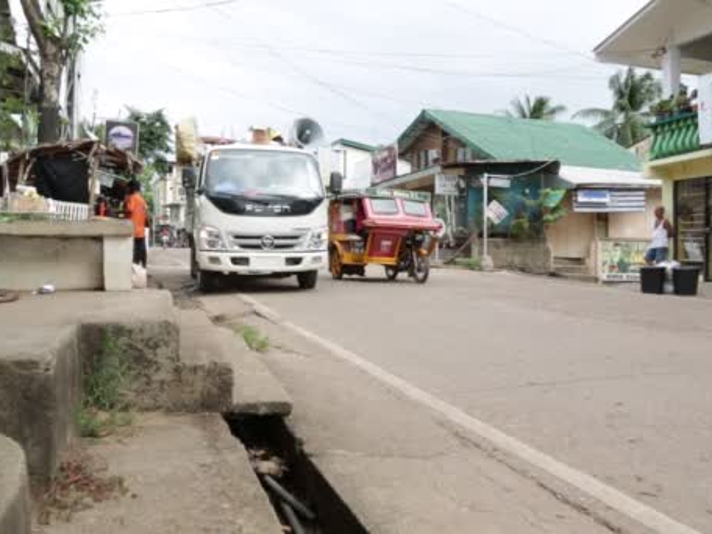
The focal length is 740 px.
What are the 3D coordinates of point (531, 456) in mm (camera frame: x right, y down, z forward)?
(874, 943, 3660)

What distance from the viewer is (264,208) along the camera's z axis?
39.0ft

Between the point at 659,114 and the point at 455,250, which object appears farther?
the point at 455,250

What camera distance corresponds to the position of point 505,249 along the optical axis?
25.6 meters

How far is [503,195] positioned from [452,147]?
4934mm

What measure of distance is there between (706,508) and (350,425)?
1919mm

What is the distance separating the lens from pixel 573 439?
3950 millimetres

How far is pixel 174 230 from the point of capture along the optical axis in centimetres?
5759

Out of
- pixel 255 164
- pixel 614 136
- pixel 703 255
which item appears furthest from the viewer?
pixel 614 136

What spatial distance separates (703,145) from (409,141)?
64.3ft

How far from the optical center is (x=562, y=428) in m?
4.15

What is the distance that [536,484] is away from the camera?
326cm

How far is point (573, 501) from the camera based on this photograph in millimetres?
3050

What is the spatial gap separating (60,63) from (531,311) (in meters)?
10.9

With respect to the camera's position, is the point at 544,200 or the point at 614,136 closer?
the point at 544,200

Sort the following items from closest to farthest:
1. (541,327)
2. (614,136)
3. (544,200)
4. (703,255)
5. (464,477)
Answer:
(464,477), (541,327), (703,255), (544,200), (614,136)

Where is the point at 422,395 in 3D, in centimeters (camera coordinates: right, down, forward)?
(45, 86, 497)

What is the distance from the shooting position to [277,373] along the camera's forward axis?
18.3 feet

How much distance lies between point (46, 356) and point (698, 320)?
820cm

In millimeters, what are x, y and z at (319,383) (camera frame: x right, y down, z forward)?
(-259, 826, 5305)

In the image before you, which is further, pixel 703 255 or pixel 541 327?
pixel 703 255

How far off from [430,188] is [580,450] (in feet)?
97.8

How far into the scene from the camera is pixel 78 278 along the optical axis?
6.39 m
